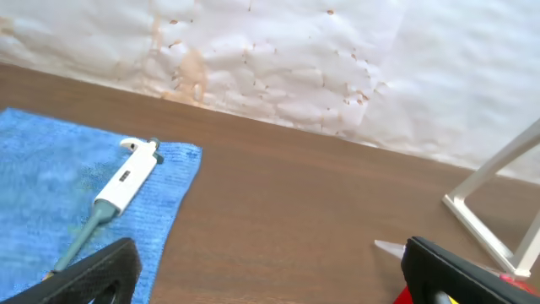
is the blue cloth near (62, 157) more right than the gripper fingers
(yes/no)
no

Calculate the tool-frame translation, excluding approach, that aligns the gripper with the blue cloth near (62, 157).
left 28.0 cm / down 9.0 cm

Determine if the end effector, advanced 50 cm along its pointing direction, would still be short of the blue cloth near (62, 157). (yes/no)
no

